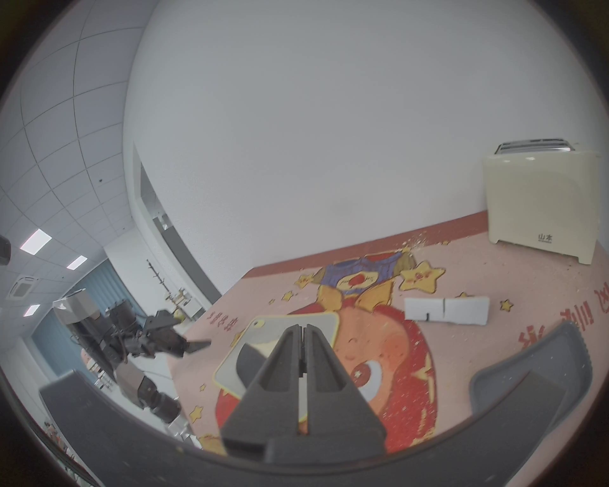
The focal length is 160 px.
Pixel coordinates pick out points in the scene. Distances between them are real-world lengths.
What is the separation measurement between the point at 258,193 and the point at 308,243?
0.266m

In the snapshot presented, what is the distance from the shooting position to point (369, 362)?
0.179 m

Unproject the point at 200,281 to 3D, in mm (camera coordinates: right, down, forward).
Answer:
(-1781, 649, 2515)

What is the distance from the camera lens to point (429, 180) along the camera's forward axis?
1.026 feet

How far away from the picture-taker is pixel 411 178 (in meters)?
0.334

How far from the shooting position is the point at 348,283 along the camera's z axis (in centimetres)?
35.9

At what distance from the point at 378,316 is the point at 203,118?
0.901 meters

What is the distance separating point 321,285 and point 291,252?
28.8 cm

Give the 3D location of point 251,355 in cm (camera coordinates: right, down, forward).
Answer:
(-10.3, 21.8, 27.4)

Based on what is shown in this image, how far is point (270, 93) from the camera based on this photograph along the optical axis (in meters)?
0.375

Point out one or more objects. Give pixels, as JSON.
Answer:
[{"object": "grey plate", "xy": [547, 356]}]

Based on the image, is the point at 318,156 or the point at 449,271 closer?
the point at 449,271

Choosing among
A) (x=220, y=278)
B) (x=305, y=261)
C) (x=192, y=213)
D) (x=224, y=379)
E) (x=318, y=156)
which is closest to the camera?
(x=224, y=379)

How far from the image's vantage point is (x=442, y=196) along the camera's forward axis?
0.314 meters

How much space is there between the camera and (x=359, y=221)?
461 millimetres

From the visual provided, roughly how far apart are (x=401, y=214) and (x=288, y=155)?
1.194ft

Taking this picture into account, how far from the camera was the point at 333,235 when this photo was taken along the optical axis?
529mm

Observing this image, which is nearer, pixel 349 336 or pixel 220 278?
pixel 349 336
